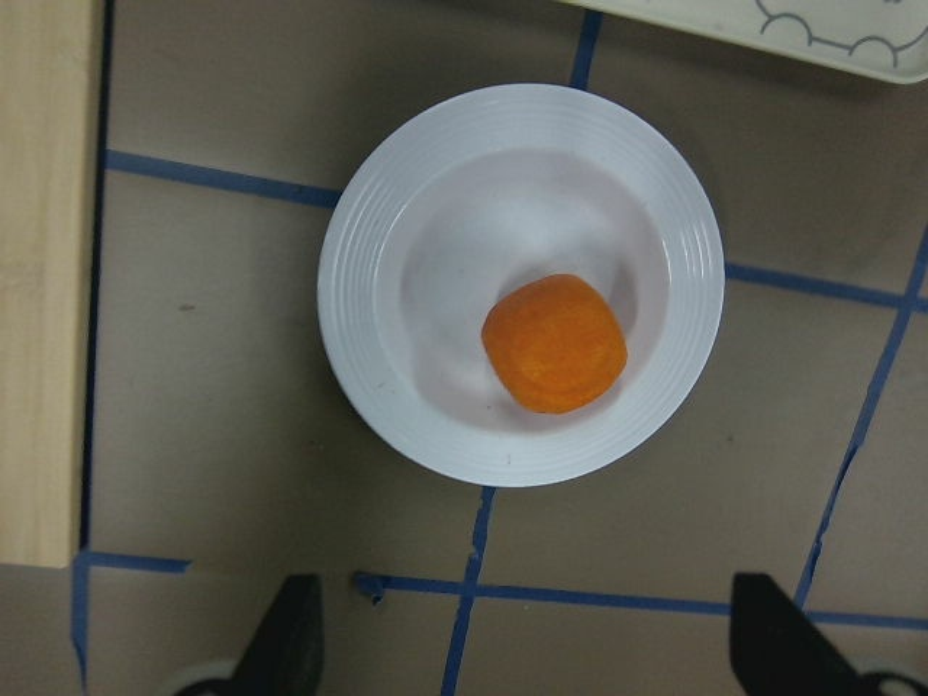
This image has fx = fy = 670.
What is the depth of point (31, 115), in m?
0.33
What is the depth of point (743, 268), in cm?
41.2
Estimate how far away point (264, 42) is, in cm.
34.1
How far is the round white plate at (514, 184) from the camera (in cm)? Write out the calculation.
Actual size ≈ 22.1 cm
Opposite edges: (319, 284), (722, 284)
Apparent size = 722 − 319 = 403 px
Depth = focal length × actual size ÷ apparent size = 670 × 22.1 ÷ 403 = 36.7 cm
